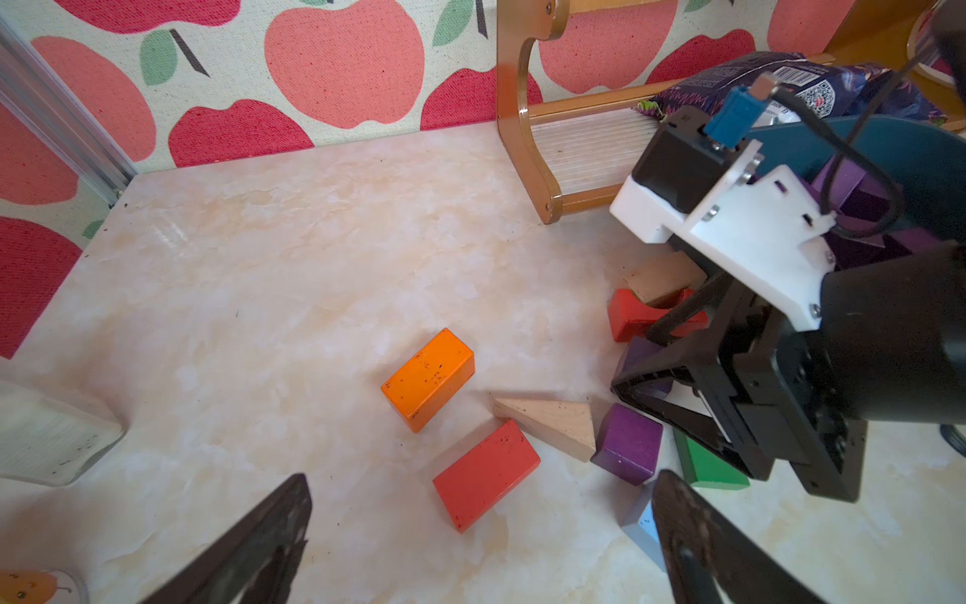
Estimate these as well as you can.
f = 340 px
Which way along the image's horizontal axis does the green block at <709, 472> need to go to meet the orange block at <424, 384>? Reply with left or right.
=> Left
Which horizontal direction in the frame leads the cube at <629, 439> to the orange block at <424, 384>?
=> Left
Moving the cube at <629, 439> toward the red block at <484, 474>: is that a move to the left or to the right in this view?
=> Left
